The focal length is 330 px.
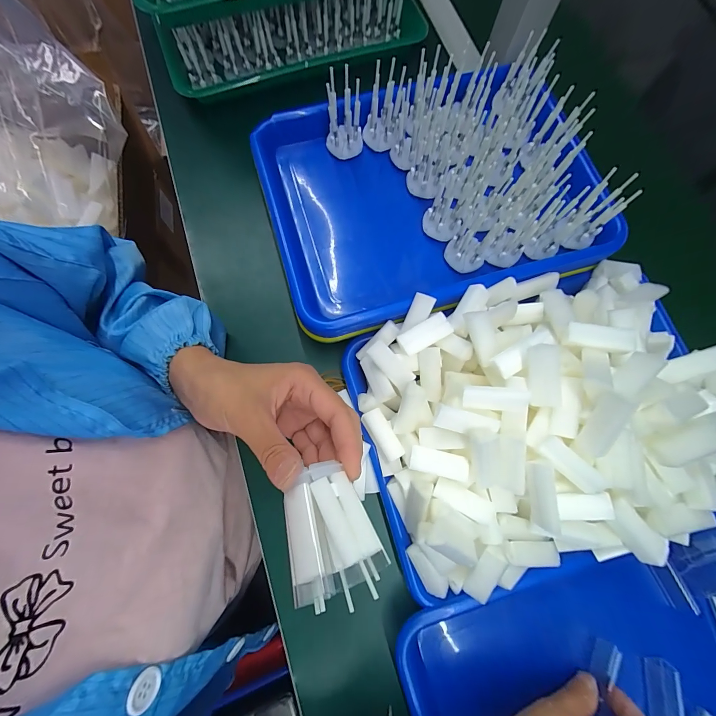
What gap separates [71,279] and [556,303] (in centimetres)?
39.6

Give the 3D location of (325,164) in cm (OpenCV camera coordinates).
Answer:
(-3.7, -21.7, 36.8)

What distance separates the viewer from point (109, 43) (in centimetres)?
71.4

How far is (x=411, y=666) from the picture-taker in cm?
25.4

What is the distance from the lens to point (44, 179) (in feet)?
1.318

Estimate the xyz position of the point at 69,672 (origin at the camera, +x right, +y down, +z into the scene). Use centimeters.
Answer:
(-14.3, 15.6, 16.3)

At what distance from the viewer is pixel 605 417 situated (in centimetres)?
22.3

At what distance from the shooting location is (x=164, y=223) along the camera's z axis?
66.7cm

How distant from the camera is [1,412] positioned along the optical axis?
15.6cm

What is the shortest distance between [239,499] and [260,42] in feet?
1.758

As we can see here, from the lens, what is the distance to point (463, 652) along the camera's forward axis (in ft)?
1.008

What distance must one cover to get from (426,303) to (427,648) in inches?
12.85

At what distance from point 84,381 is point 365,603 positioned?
29.3 centimetres

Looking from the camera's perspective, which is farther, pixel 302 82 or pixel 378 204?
pixel 302 82

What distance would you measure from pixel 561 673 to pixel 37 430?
422 millimetres

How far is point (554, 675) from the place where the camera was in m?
0.280

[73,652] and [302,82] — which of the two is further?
[302,82]

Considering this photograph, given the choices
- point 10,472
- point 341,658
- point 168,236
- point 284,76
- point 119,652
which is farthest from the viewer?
point 168,236

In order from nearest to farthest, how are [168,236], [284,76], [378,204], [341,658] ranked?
[341,658], [378,204], [284,76], [168,236]

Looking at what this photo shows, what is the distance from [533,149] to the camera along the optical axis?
349 millimetres

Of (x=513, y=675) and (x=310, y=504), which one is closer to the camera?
(x=310, y=504)

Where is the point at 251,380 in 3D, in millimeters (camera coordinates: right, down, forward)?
(-73, 15, 225)

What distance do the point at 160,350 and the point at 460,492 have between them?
0.850 ft
